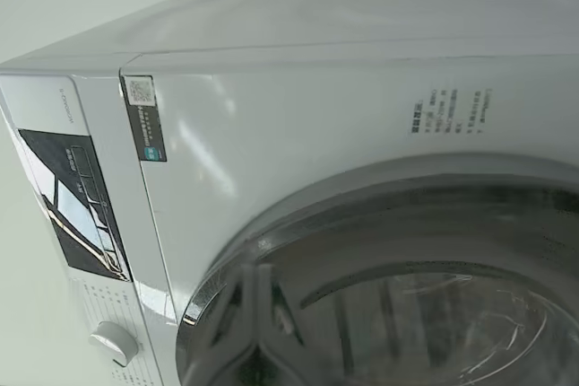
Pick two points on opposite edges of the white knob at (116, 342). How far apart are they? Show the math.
True span ≈ 5.5 cm
Opposite edges: (97, 326), (134, 358)
Span in the image = √((134 − 97)² + (358 − 326)²) = 49 px
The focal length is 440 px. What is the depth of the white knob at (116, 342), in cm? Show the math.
Depth = focal length × true span ÷ span in the image = 440 × 5.5 ÷ 49 = 49.4 cm
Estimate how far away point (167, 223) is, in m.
0.392
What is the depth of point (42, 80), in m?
0.349
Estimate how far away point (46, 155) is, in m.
0.392
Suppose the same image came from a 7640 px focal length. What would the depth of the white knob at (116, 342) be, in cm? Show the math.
Depth = focal length × true span ÷ span in the image = 7640 × 5.5 ÷ 49 = 857.6 cm
